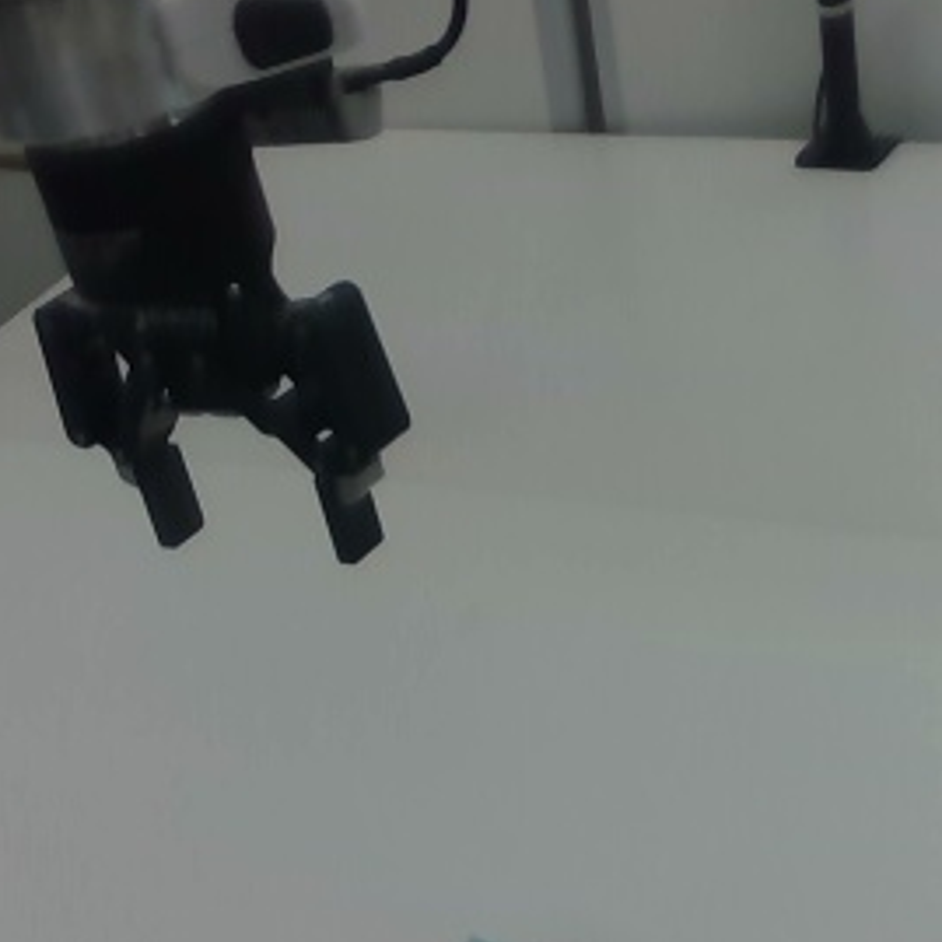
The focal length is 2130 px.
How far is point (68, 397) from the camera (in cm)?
81.3
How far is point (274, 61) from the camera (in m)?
0.70
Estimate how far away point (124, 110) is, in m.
0.69
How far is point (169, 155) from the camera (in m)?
0.71
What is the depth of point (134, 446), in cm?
80.7
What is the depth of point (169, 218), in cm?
71.6
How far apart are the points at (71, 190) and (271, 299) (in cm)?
7.6
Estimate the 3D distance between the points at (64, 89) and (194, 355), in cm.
10.6
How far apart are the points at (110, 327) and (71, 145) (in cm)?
8.5
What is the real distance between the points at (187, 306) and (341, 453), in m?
0.07
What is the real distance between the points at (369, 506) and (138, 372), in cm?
9.8
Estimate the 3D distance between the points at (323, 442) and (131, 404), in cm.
8.5
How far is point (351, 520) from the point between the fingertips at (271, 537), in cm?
5.3
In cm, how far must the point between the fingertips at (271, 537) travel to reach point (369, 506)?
5.8
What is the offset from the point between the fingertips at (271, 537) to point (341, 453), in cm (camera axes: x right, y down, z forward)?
3.2, -2.7, -5.6
